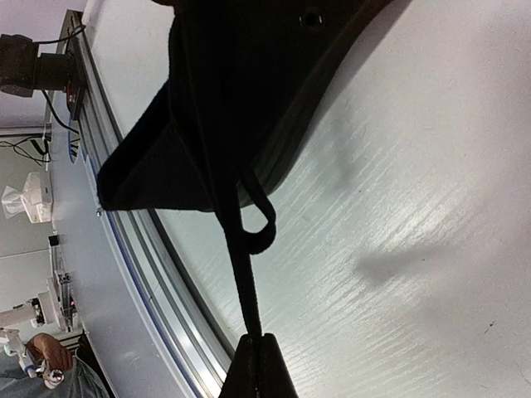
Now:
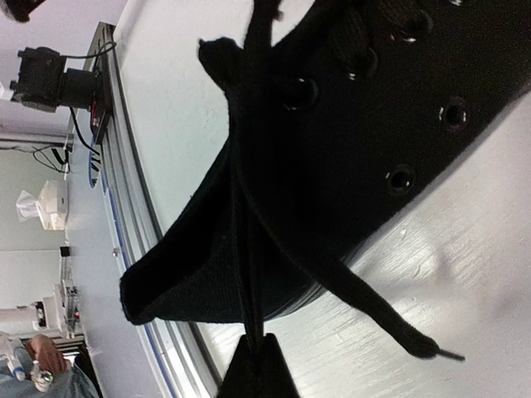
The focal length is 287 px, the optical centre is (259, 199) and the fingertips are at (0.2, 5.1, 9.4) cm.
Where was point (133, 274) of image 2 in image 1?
[108, 168]
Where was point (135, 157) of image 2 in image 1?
[111, 120]
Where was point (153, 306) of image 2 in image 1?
[126, 184]
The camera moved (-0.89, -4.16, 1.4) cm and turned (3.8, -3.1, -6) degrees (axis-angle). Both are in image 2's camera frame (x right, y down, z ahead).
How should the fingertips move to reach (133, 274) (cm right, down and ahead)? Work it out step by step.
In image 1: (108, 168)
Lens distortion: too large to triangulate
Depth ≈ 9.7 cm
Right of the camera ≈ -4.7 cm
Down from the camera ≈ 2.8 cm
Offset = (right, down, depth) − fingertips = (-4.7, 2.8, 9.7) − (0.2, 5.1, 9.4) = (-4.9, -2.3, 0.3) cm
Between the fingers? no
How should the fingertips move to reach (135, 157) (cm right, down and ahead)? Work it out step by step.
In image 1: (111, 120)
Lens distortion: too large to triangulate
Depth ≈ 29.3 cm
Right of the camera ≈ -13.6 cm
Down from the camera ≈ -4.7 cm
Offset = (right, down, depth) − fingertips = (-13.6, -4.7, 29.3) − (0.2, 5.1, 9.4) = (-13.8, -9.8, 19.9) cm
Between the fingers? no
